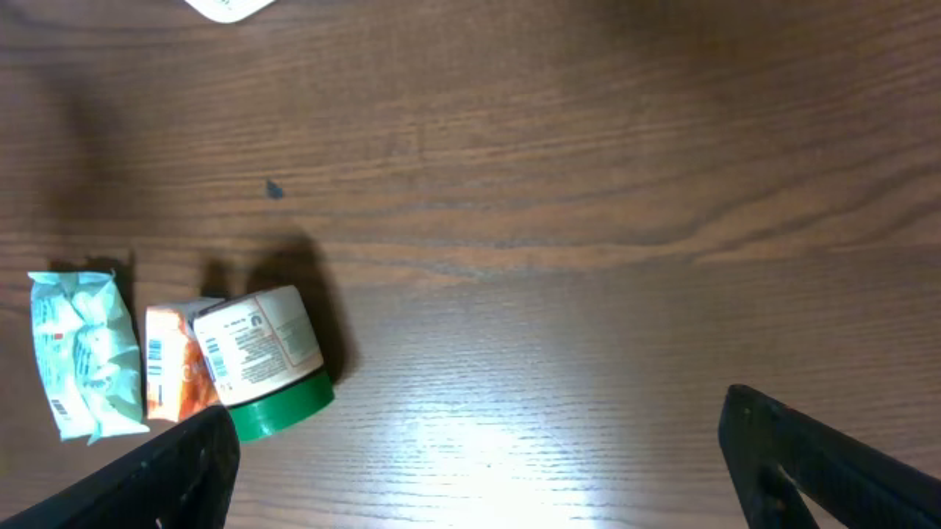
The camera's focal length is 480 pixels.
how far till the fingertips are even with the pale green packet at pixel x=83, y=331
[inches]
8.7in.
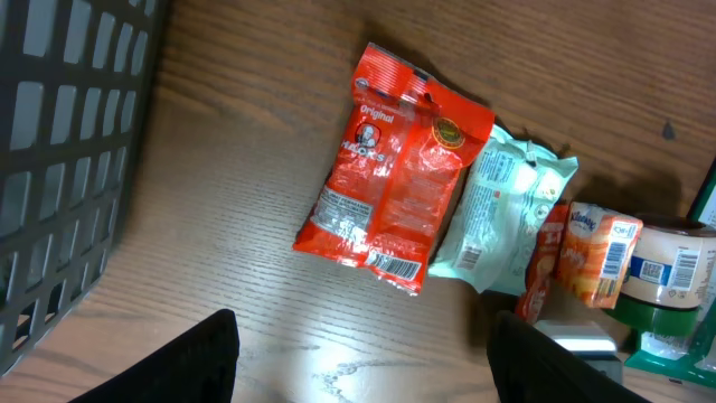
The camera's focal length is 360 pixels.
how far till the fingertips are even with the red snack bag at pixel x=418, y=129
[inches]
7.3in.
